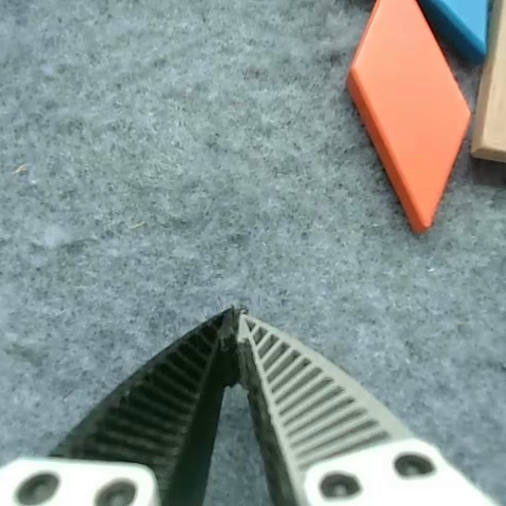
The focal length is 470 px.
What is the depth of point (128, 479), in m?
0.071
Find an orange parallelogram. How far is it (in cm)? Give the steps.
Position in the image: (408, 105)
Edges: (367, 131), (459, 88)
Apparent span = √((459 - 367)² + (131 - 88)²) = 102 px
True span ≈ 2.6 cm
Distance from the camera = focal length × true span / apparent span = 470 × 2.6 / 102 = 12.0 cm
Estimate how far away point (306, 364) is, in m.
0.102
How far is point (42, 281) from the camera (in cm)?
13.9
